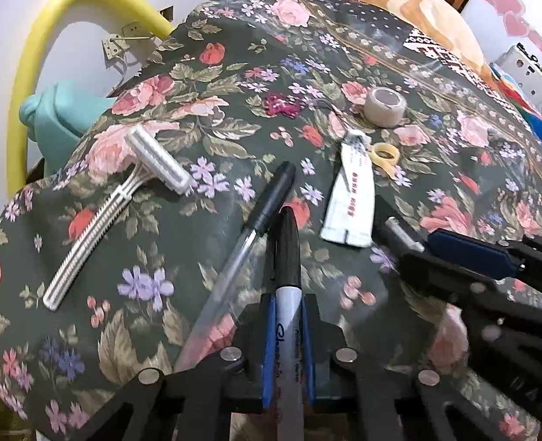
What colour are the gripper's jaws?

Black

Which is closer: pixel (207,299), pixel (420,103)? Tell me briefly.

pixel (207,299)

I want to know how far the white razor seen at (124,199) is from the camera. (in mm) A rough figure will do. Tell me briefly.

Around 122 mm.

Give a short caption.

Small items on a floral cloth

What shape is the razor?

Like a letter T

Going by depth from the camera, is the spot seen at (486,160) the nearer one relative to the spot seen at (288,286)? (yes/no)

no

